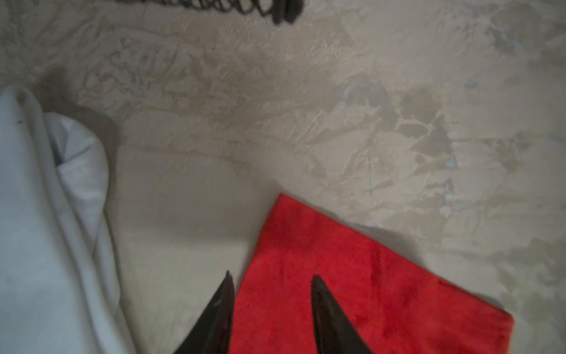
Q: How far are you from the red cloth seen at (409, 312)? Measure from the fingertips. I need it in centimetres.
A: Roughly 9.9 centimetres.
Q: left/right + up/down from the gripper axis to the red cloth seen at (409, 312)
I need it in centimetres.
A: Right: 8.8 centimetres, down: 4.3 centimetres.
